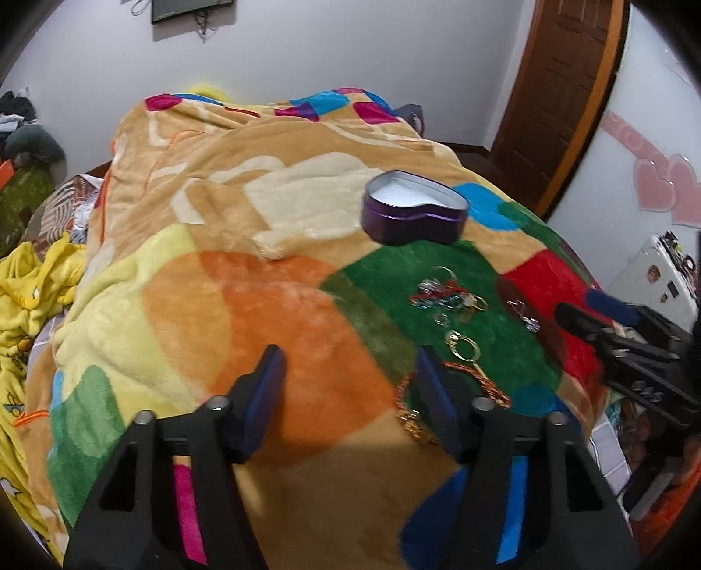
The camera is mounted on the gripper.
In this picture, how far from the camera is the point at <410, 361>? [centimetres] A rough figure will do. 15
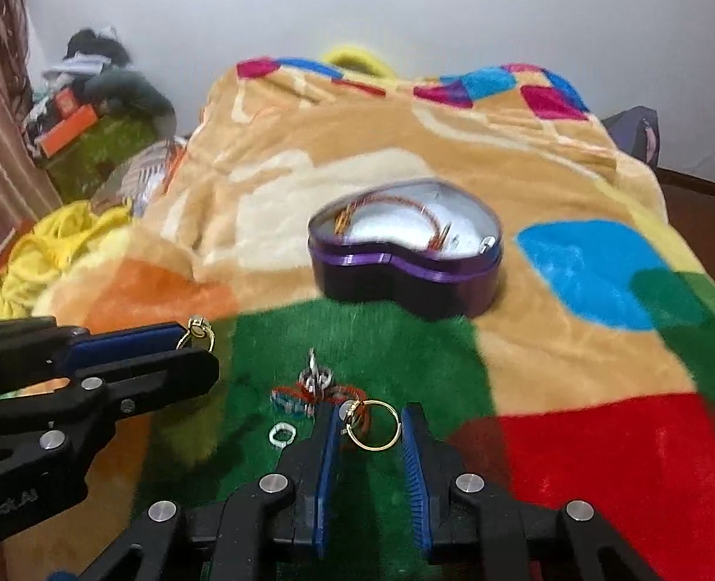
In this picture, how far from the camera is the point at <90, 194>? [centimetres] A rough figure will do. 134
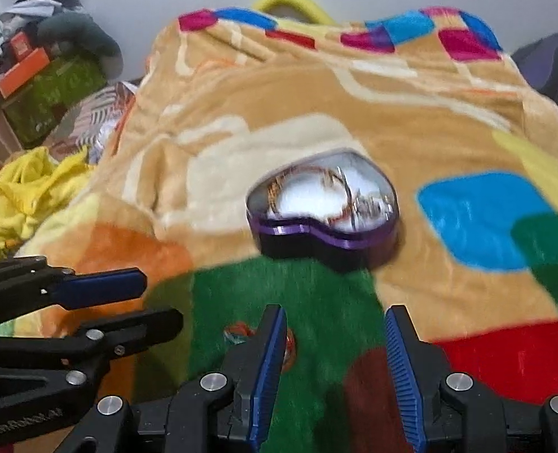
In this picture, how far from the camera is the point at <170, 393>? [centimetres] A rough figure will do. 18
